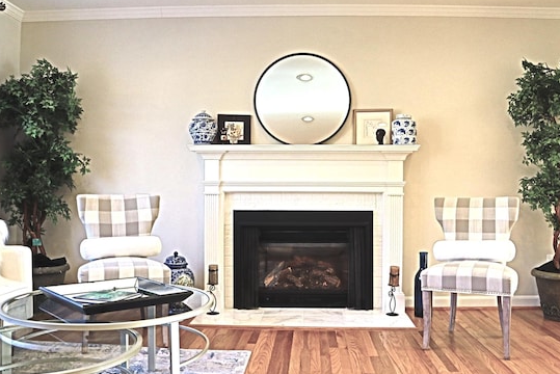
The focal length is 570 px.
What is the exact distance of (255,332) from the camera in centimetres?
384

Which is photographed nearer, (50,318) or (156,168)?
(50,318)

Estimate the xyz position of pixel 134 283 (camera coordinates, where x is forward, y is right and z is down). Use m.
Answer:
(2.83, -0.71, 0.47)

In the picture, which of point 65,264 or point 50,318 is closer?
point 50,318

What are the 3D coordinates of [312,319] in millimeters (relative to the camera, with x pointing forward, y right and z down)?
(4158, 234, 961)

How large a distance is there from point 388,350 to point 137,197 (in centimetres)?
199

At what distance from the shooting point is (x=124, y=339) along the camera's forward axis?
220cm

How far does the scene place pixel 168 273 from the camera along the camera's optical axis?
3.59m

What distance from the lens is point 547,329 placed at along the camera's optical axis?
12.7 ft

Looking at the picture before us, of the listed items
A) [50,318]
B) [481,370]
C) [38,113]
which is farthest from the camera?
[38,113]

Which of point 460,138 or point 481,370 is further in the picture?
point 460,138

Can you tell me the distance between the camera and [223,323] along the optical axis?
13.3ft

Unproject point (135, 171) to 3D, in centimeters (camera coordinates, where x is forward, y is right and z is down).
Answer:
(476, -119, -12)

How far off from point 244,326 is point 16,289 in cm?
150

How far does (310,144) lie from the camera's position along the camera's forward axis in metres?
4.50

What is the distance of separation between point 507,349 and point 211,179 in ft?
7.99

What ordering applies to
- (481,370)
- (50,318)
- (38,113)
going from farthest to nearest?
(38,113) > (481,370) > (50,318)

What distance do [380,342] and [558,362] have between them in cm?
102

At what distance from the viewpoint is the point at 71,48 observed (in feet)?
15.8

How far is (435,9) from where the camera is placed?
458 centimetres

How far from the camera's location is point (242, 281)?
4527 millimetres

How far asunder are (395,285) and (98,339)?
2578 mm

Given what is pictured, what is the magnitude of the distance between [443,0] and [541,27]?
902mm
